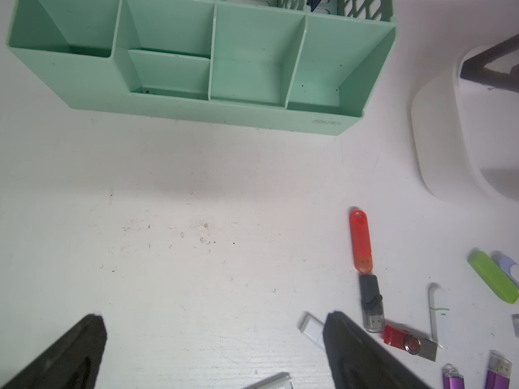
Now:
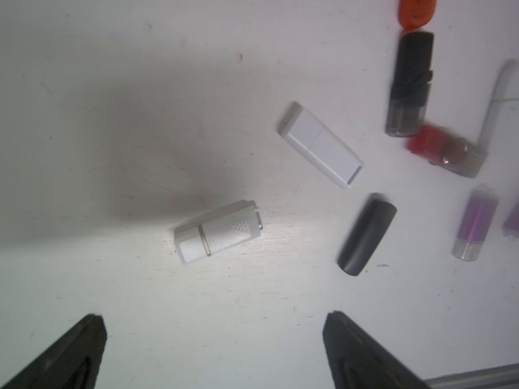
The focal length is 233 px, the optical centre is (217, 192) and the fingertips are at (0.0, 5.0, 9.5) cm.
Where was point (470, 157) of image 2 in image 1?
[425, 347]
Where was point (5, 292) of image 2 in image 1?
out of view
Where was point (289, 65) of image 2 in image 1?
[300, 293]
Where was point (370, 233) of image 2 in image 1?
out of view
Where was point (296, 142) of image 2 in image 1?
[309, 336]
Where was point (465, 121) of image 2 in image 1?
[418, 322]
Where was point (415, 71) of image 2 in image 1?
[371, 295]
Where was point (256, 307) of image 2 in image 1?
out of view
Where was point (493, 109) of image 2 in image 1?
[432, 314]
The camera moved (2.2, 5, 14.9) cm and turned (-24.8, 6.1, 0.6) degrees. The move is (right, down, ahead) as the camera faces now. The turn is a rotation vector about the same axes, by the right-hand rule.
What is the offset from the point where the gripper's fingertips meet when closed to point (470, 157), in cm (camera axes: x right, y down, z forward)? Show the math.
Match in image 1: (425, 347)
Lens distortion: small
With the camera's turn undone = (425, 347) rotated by (24.8, -6.1, -0.6) degrees = (359, 221)
Parallax in x = 359 - 470 = -111 px
Pixels from centre = 359 - 217 = 142 px
Depth = (focal length × move right - pixels from centre × move ahead) / parallax = (233 × 2.2 - 142 × 14.9) / (-111) = (512.6 - 2115.8) / (-111) = -1603.2 / (-111) = 14.4 cm
Right of the camera ≈ 15.8 cm
Down from the camera ≈ -2.1 cm
Offset = (right, down, depth) - fingertips = (15.8, -2.1, 14.4) - (0.0, 5.0, 9.5) = (15.8, -7.1, 4.9) cm
Would closing now pinch that exact spot? no
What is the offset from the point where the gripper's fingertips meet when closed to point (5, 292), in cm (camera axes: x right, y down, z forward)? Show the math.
Match in image 1: out of view, so can't triangulate
Estimated depth ≈ 13.4 cm
Right of the camera ≈ -12.3 cm
Down from the camera ≈ 5.4 cm
Offset = (right, down, depth) - fingertips = (-12.3, 5.4, 13.4) - (0.0, 5.0, 9.5) = (-12.3, 0.4, 3.9) cm
Would closing now pinch that exact spot? no
